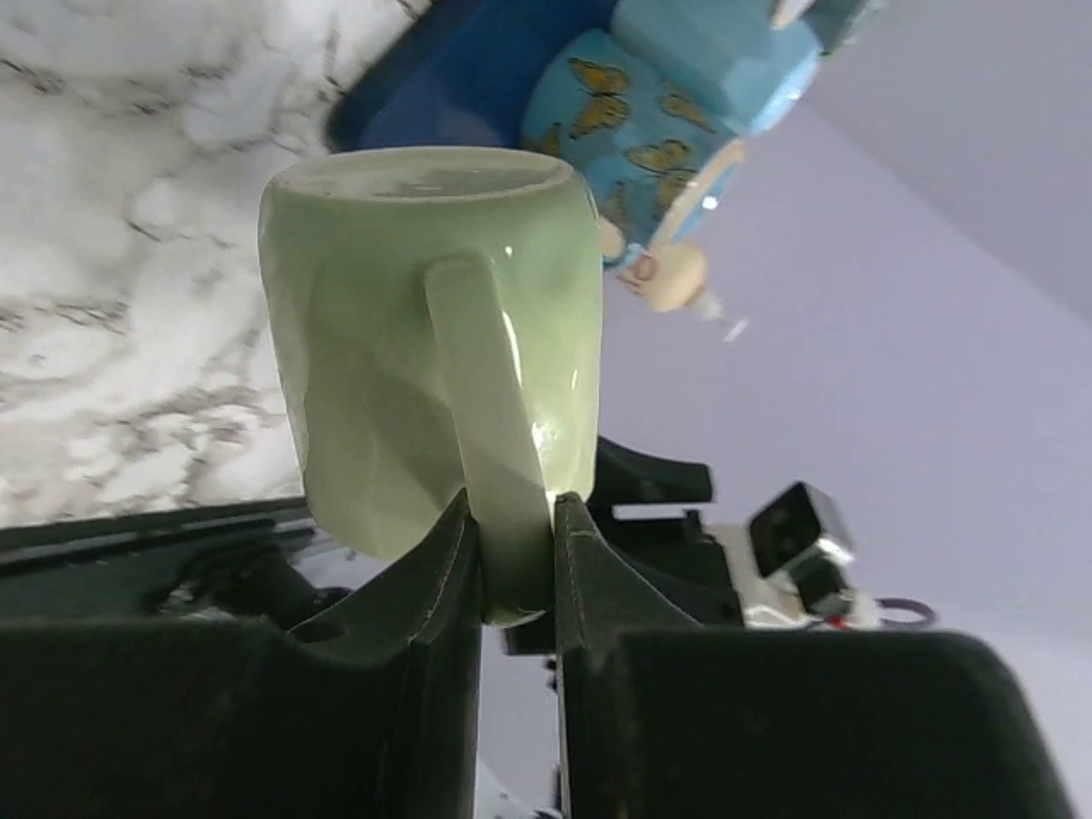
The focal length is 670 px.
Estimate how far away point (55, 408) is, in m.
0.259
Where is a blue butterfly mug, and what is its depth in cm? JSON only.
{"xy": [657, 161], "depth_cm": 37.0}
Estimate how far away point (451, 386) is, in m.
0.121
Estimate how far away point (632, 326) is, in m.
0.855
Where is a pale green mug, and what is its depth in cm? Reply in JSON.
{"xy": [434, 273], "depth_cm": 12.3}
